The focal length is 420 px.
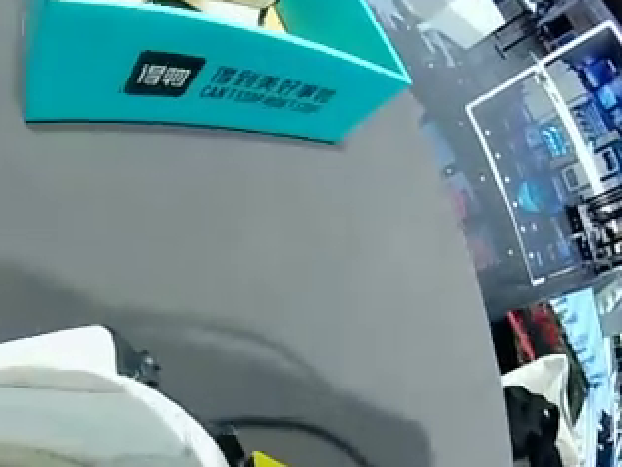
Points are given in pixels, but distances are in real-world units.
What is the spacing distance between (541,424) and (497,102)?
13.127ft

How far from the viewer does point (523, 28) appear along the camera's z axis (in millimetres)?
5028

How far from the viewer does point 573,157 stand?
506.4cm

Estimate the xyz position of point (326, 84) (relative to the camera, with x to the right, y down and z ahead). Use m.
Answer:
(0.020, -0.150, 0.407)

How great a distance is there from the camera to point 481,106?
12.740ft

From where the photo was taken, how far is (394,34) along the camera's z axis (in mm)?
3273

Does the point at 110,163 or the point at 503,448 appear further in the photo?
the point at 503,448

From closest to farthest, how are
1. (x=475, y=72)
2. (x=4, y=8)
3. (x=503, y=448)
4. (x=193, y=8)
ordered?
(x=4, y=8) → (x=193, y=8) → (x=503, y=448) → (x=475, y=72)

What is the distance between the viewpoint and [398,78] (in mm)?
428

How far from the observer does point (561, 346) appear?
1.65 m

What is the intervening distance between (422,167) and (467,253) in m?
0.16

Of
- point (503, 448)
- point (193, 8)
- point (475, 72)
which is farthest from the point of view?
point (475, 72)

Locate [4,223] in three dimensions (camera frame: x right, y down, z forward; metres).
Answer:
(-0.228, -0.016, 0.259)

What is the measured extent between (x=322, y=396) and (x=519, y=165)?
4.25 m

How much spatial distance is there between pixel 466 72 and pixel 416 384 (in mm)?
4388

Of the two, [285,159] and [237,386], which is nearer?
[237,386]

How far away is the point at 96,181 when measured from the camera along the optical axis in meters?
0.32

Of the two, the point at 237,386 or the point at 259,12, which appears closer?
the point at 237,386

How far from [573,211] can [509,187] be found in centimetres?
195.2

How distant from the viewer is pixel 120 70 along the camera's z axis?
293 mm

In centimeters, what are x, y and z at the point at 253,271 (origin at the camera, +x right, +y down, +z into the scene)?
(-5.3, 3.5, 38.7)

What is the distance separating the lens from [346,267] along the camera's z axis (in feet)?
1.54

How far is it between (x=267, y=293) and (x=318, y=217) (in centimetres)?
12.1
